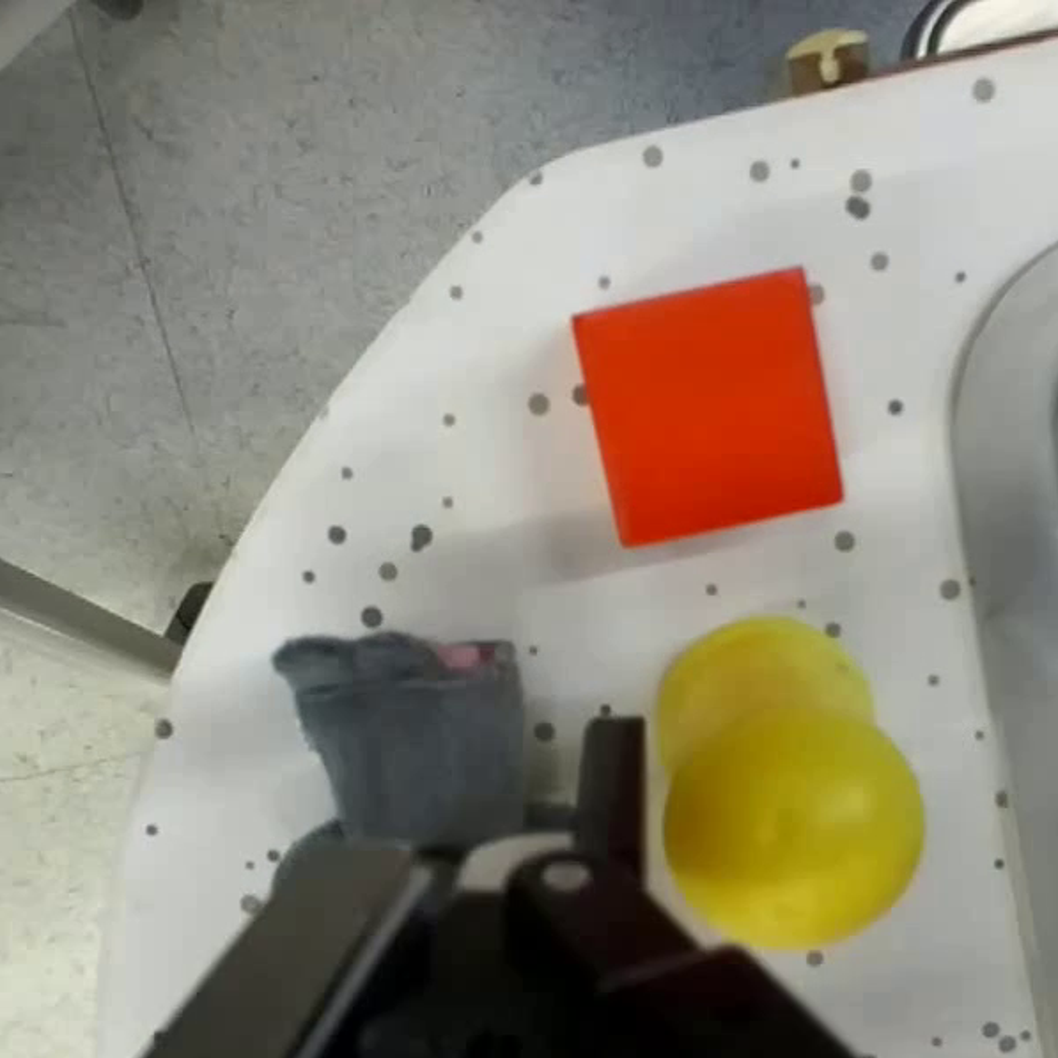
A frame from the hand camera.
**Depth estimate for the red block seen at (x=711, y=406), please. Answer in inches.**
6.2

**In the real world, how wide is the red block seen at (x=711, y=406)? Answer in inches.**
1.1

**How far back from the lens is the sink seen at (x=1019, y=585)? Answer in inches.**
7.5

